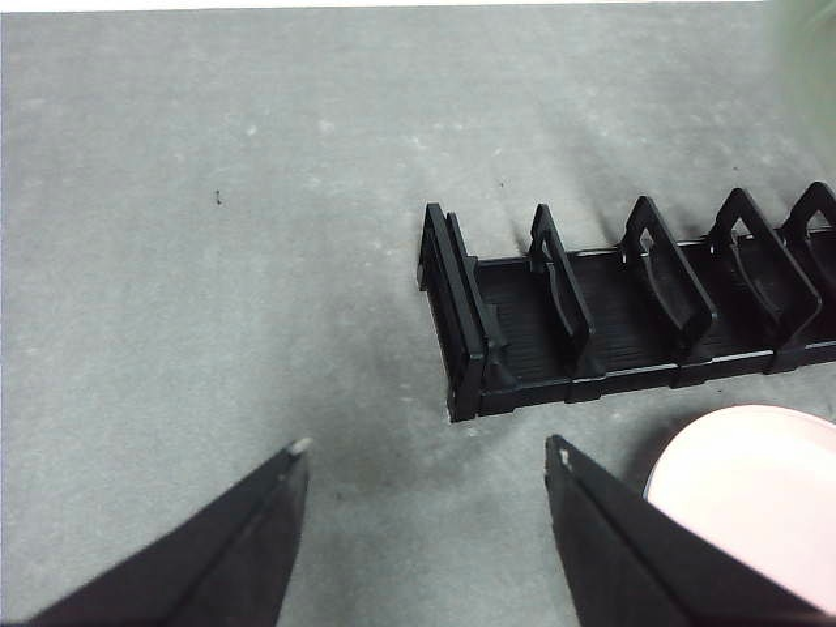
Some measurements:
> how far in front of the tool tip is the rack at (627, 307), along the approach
Approximately 0.306 m.
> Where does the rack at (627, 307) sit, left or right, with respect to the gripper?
Right.
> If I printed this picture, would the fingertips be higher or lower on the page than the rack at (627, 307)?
Lower.
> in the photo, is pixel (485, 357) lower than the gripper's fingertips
No.
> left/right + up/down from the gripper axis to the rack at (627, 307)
Right by 0.146 m / down by 0.077 m.
